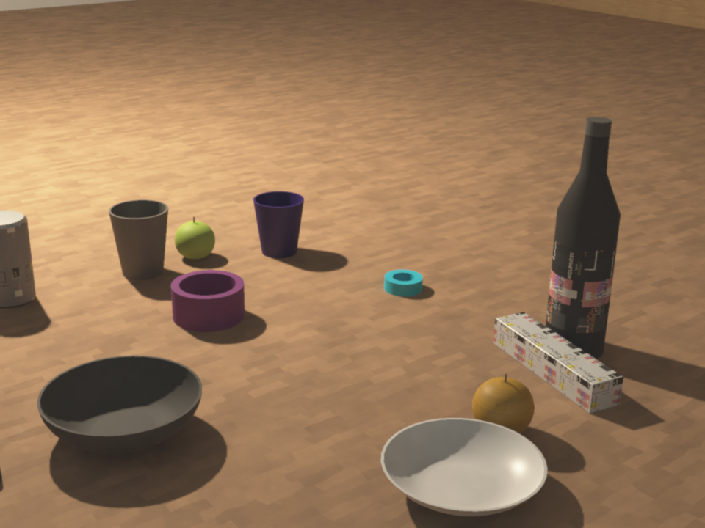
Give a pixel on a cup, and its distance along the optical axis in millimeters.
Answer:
(140, 237), 1440 millimeters

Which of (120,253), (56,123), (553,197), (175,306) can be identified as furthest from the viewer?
(56,123)

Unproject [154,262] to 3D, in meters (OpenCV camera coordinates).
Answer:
(-0.290, -0.003, 1.470)

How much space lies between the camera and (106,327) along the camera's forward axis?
4.356ft

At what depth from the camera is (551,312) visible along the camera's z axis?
1260mm

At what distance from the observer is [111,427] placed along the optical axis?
3.582 ft

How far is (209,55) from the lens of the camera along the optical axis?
121.79 inches

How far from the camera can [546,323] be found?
50.38 inches

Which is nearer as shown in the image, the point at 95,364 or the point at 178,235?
the point at 95,364

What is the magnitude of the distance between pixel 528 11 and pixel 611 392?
3177 mm

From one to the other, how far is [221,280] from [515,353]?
415 millimetres

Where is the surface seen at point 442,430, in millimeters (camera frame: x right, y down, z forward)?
(95, 177, 1062)

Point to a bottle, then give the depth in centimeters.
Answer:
(585,248), 120.1 centimeters

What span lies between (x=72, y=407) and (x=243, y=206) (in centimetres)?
73.8

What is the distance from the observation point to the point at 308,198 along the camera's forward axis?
1.834m

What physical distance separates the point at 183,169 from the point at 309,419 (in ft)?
3.219

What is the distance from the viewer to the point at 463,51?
10.553 ft

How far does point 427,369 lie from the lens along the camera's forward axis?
123.2 centimetres

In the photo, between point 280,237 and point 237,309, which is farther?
point 280,237
